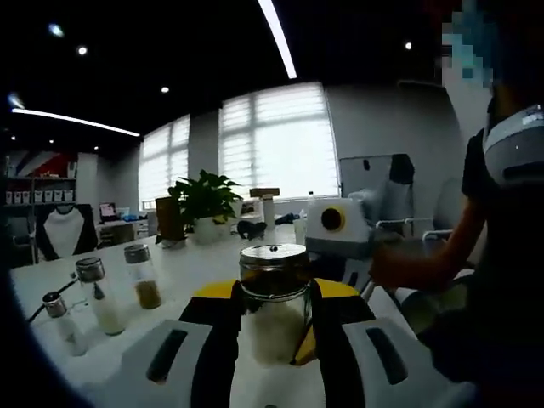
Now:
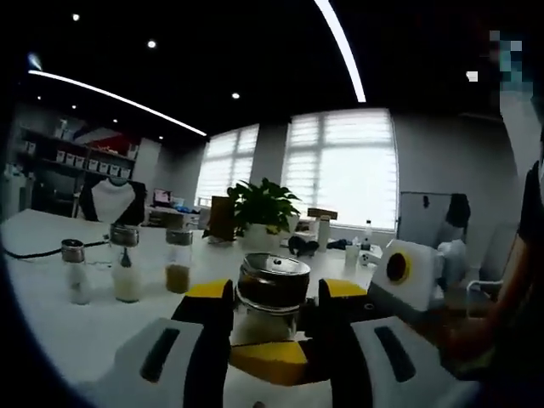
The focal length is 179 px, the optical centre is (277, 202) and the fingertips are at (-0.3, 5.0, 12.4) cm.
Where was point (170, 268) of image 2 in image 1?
[138, 286]
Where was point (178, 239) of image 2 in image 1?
[137, 257]
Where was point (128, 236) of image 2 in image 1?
[95, 271]
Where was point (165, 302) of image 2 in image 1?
[148, 320]
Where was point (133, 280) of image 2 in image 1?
[111, 309]
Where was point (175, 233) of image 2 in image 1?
[133, 252]
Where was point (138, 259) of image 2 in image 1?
[108, 285]
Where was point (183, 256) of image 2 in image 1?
[146, 271]
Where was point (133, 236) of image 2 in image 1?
[98, 269]
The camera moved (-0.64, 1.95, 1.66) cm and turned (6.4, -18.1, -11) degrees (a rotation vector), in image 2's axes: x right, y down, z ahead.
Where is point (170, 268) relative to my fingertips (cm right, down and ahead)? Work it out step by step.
In image 1: (138, 286)
Lens distortion: too large to triangulate
Depth by eye ~ 27.3 cm
Right of the camera ~ -20.0 cm
Down from the camera ~ 12.2 cm
From the fingertips = (right, down, depth) - fingertips = (-20.0, 12.2, 27.3) - (-0.3, 5.0, 12.4) = (-19.7, 7.2, 14.9) cm
Between the fingers? no
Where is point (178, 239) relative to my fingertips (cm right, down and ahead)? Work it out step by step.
In image 1: (137, 257)
Lens distortion: too large to triangulate
Depth by eye ~ 28.1 cm
Right of the camera ~ -17.9 cm
Down from the camera ~ 6.6 cm
From the fingertips = (right, down, depth) - fingertips = (-17.9, 6.6, 28.1) - (-0.3, 5.0, 12.4) = (-17.6, 1.6, 15.7) cm
Between the fingers? no
